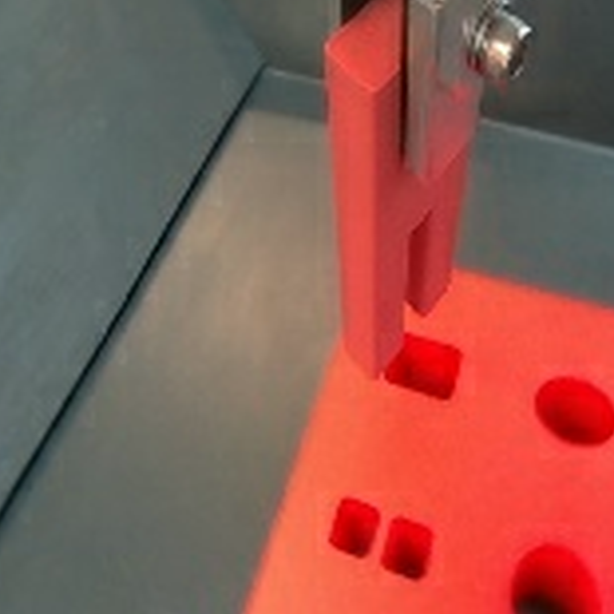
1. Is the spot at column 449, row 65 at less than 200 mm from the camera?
Yes.
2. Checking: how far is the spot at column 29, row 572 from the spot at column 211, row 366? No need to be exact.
About 125 mm.
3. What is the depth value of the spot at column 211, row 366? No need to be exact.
About 392 mm.
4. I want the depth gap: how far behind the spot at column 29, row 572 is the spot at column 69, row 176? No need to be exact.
About 66 mm.
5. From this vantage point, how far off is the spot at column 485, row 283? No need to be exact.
About 324 mm.
